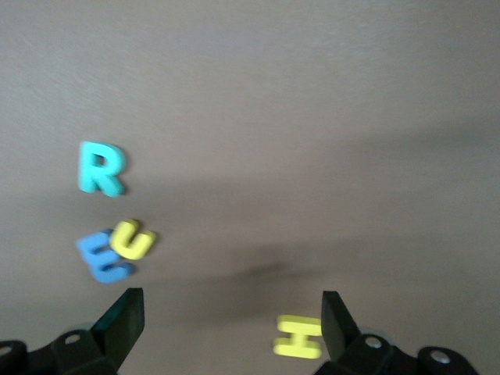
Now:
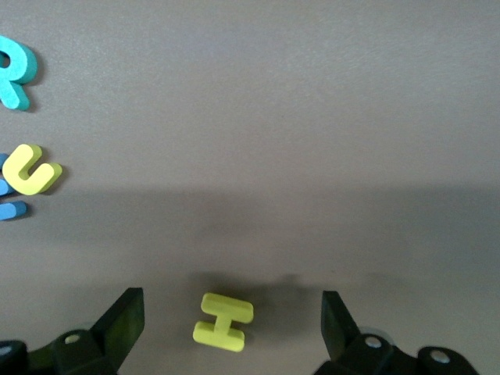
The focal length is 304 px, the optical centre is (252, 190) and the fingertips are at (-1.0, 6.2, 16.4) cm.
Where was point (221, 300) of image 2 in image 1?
[294, 319]
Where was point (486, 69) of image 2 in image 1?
out of view
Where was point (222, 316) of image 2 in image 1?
[297, 333]
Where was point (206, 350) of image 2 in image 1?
[288, 360]
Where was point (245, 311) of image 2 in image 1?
[316, 326]
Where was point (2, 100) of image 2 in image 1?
[104, 191]
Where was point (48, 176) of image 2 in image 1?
[145, 243]
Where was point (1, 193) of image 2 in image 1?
[113, 260]
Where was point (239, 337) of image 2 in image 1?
[315, 348]
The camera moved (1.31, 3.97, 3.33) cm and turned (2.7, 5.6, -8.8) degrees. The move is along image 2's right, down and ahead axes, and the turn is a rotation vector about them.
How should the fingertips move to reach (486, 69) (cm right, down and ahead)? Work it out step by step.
Match in image 1: out of view, so can't triangulate
Depth ≈ 16.2 cm
Right of the camera = (x − centre x) × depth / focal length = (486 − 252) × 16.2 / 304 = 12.5 cm
Down from the camera = (y − centre y) × depth / focal length = (69 − 190) × 16.2 / 304 = -6.4 cm
From the fingertips = (right, down, depth) − fingertips = (12.5, -6.4, 16.2) − (-1.0, 6.2, 16.4) = (13.5, -12.6, -0.2) cm
Would the fingertips close on that exact spot? no
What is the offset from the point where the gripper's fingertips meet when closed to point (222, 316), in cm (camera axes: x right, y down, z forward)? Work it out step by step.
Match in image 1: (297, 333)
Lens distortion: small
Corrected for the turn = (297, 333) rotated by (-2.7, -5.6, 8.8) degrees = (244, 353)
Disparity in y = 353 − 316 = 37 px
Pixels from centre = 353 − 190 = 163 px
Depth = (focal length × move down − pixels from centre × move ahead) / disparity = (304 × 3.97 − 163 × 3.33) / 37 = (1206.88 − 542.79) / 37 = 664.09 / 37 = 17.9 cm
Right of the camera = (x − centre x) × depth / focal length = (222 − 252) × 17.9 / 304 = -1.8 cm
Down from the camera = (y − centre y) × depth / focal length = (316 − 190) × 17.9 / 304 = 7.4 cm
From the fingertips = (right, down, depth) − fingertips = (-1.8, 7.4, 17.9) − (-1.0, 6.2, 16.4) = (-0.8, 1.2, 1.5) cm
Would the fingertips close on that exact spot? maybe
